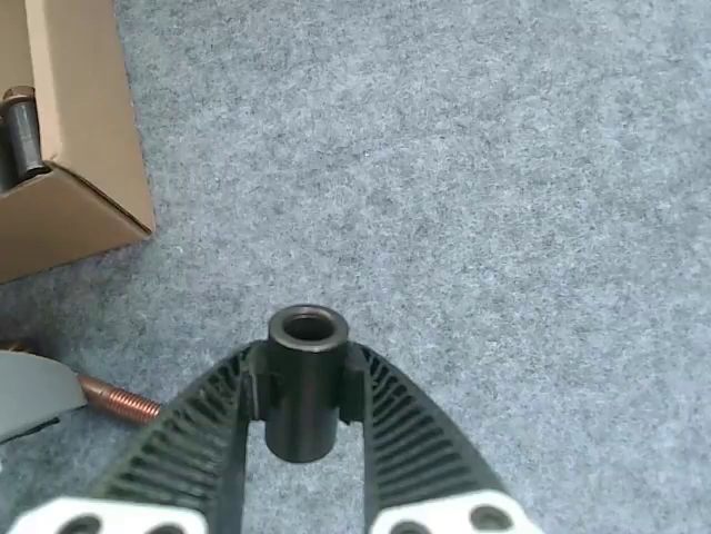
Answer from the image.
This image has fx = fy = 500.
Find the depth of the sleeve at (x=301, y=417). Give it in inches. 4.8 in
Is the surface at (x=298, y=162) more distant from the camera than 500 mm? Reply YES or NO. NO
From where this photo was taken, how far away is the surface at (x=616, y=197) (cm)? 20.2 cm
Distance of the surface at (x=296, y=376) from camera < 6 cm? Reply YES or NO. NO
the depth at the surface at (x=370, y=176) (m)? 0.212 m
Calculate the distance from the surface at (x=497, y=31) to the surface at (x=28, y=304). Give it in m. 0.234 m
